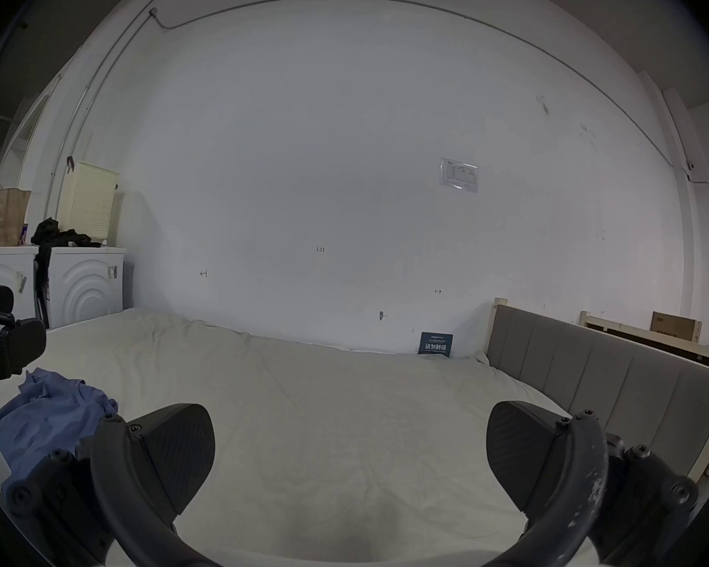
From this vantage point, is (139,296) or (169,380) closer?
(169,380)

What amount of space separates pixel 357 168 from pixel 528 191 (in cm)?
103.5

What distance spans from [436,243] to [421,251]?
9.2cm

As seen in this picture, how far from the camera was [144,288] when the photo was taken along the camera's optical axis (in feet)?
3.918

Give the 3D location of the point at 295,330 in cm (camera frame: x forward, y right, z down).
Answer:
(120.4, -30.1, 23.8)

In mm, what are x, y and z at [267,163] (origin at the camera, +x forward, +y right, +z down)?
(1158, -466, -644)

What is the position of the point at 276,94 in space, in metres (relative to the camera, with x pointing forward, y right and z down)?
(1.126, -0.464, -1.123)

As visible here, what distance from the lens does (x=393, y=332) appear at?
1209 mm

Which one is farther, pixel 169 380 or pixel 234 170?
pixel 234 170

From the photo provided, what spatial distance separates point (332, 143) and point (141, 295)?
151.3 centimetres

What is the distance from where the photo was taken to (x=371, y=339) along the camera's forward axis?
1.210 m

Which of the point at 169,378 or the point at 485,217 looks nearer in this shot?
the point at 169,378

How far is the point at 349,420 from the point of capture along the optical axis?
566mm

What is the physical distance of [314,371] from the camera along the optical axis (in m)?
0.834

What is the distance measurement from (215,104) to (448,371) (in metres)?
2.000

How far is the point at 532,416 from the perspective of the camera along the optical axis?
2.38 inches

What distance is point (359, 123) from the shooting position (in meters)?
1.147

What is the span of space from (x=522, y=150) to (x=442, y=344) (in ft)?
4.305

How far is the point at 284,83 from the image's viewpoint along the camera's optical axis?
112.0cm

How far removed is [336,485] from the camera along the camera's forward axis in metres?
0.346

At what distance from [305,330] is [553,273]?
4.993 feet
